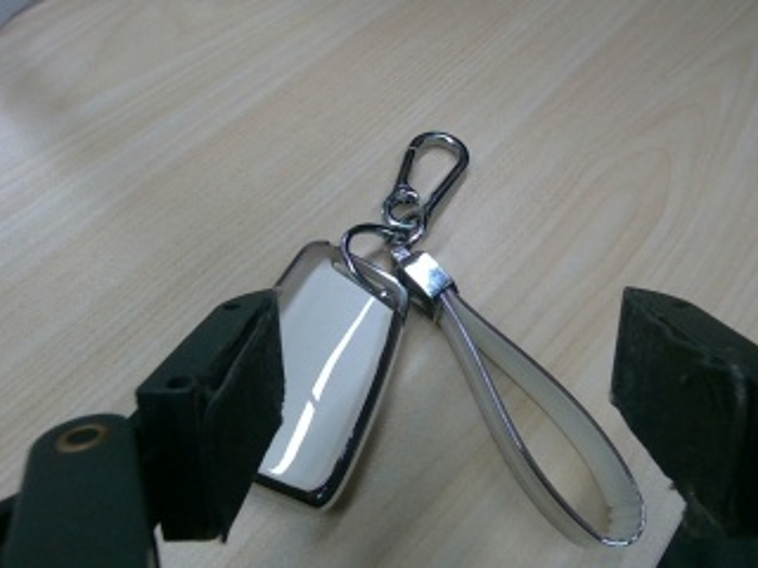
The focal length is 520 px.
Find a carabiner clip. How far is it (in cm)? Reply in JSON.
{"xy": [408, 214], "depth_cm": 16.7}
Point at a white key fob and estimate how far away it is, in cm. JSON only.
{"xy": [342, 318], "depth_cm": 14.3}
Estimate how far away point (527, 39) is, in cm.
21.6
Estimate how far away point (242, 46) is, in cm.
20.7
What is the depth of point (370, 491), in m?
0.131
